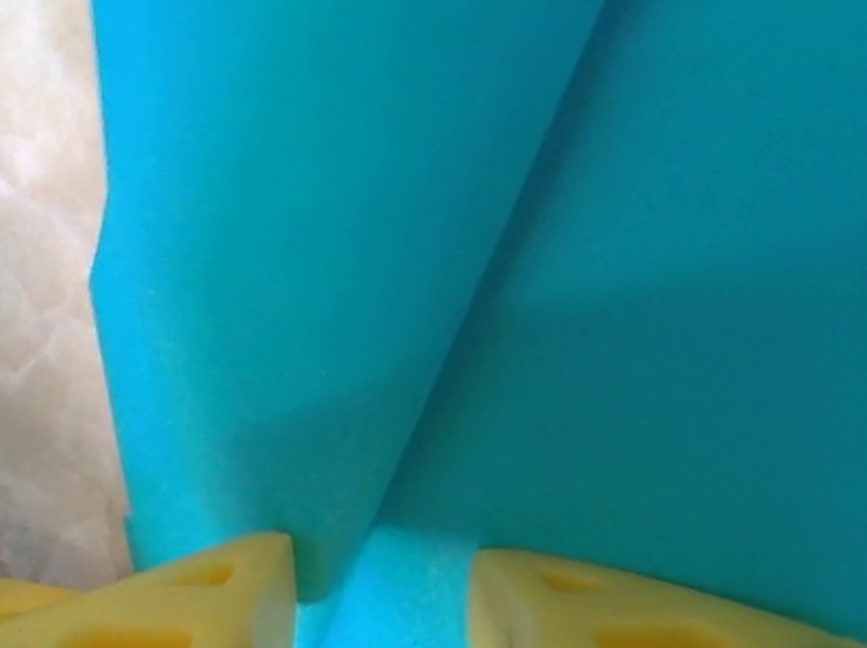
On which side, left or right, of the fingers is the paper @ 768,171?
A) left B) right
B) right
